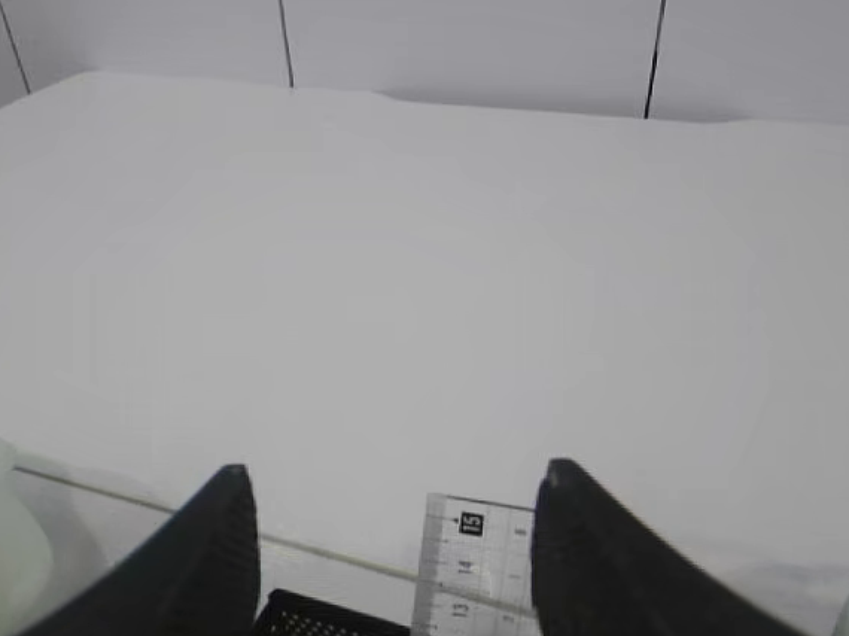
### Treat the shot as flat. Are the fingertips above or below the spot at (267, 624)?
Above.

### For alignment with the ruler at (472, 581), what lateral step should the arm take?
1.8cm to the right.

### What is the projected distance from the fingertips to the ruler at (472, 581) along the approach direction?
2.2cm.

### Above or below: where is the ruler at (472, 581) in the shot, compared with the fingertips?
Below.

